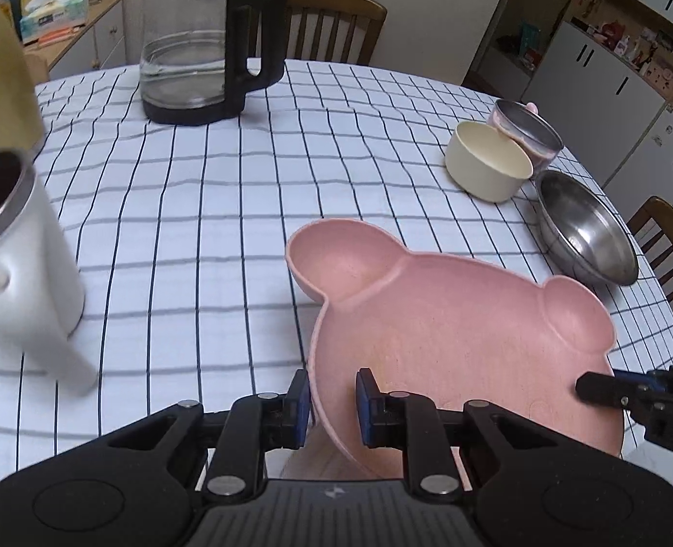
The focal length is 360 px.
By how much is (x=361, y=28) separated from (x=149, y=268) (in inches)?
45.90

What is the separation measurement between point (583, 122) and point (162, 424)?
265.9 cm

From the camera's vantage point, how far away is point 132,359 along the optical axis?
231 mm

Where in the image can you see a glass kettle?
(202, 55)

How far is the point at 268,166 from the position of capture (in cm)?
37.4

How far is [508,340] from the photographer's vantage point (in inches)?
8.16

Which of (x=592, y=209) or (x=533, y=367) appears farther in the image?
(x=592, y=209)

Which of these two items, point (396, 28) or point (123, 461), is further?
point (396, 28)

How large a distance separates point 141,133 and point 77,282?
0.738 feet

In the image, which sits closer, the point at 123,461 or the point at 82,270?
the point at 123,461

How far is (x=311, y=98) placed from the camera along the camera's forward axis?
47.8 cm

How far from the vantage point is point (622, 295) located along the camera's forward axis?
1.336 feet

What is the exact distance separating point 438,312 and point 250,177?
245mm

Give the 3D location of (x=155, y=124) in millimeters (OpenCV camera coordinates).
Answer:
(-222, -186, 380)

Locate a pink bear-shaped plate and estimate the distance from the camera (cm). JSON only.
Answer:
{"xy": [440, 337], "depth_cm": 19.8}

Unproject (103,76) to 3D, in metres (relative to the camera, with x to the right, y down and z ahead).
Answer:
(-0.376, -0.328, 0.435)

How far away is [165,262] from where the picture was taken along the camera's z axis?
0.282 m

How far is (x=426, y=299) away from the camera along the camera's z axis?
208mm

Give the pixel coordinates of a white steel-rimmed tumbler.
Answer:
[12,254]

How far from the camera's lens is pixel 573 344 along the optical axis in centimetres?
20.5
